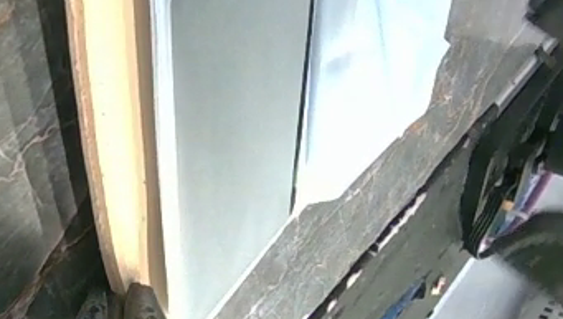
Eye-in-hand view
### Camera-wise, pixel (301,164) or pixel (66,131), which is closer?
Pixel (66,131)

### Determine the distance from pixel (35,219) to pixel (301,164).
87 mm

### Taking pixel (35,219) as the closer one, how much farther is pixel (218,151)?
30 mm

